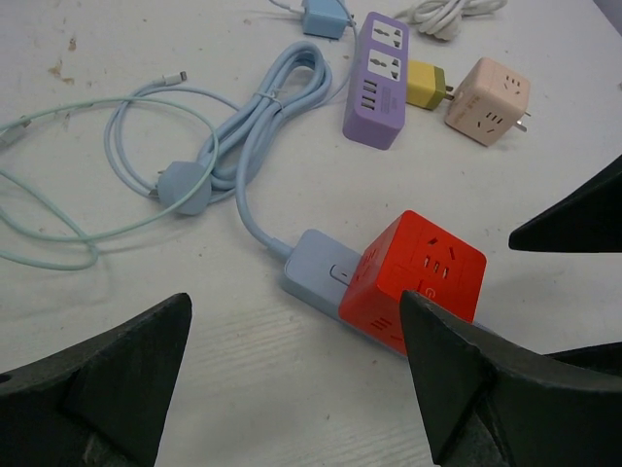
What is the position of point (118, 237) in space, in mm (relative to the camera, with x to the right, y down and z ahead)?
(-136, 1, 257)

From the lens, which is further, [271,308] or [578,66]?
[578,66]

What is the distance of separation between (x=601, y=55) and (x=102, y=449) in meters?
0.76

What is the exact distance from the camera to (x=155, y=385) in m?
0.11

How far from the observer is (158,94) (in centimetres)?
31.8

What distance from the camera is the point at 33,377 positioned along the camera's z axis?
7.6 centimetres

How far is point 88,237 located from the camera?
250 millimetres

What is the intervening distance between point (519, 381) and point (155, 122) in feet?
1.03

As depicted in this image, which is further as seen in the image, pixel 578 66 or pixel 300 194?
pixel 578 66

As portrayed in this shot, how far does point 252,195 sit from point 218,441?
0.17 meters

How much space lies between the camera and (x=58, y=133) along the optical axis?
0.910 feet

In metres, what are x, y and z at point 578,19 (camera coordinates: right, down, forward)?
(0.420, -0.348, 0.603)

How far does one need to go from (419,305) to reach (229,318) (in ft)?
0.53

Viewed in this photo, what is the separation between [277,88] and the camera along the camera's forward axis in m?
0.32

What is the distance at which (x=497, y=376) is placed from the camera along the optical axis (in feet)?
0.24

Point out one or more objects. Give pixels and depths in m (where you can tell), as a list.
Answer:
- yellow plug [426, 83]: 0.381 m
- pink cube adapter [489, 99]: 0.358 m
- thin pale cord [44, 201]
- purple power strip [378, 93]: 0.347 m

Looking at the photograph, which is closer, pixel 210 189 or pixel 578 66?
pixel 210 189

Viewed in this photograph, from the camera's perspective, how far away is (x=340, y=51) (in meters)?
0.41
